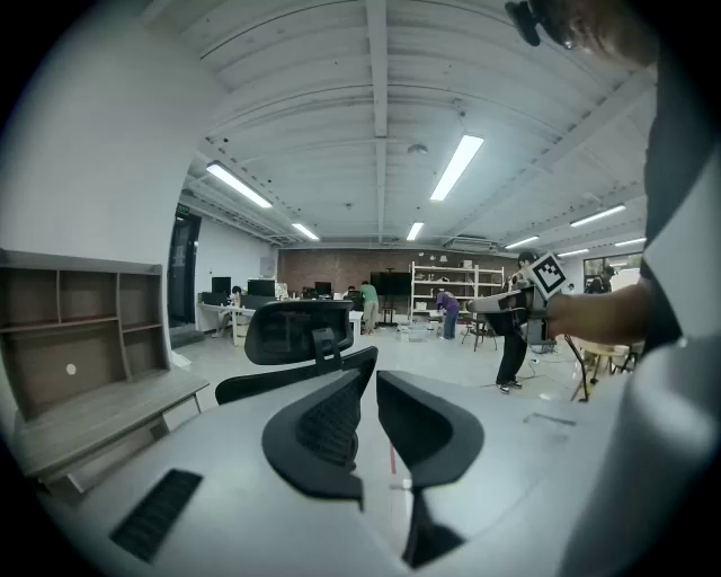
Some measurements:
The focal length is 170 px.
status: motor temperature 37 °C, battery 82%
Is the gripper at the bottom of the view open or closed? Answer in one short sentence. The gripper is slightly open, with a narrow gap between its fingers.
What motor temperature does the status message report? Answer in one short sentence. The motor temperature is 37 °C.
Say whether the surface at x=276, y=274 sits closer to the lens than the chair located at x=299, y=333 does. Nope
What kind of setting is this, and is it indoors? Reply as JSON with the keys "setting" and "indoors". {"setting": "office or workshop", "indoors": true}
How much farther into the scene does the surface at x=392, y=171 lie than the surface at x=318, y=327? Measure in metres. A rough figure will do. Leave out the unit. 1.7
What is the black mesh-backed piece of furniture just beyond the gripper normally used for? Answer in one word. Sitting
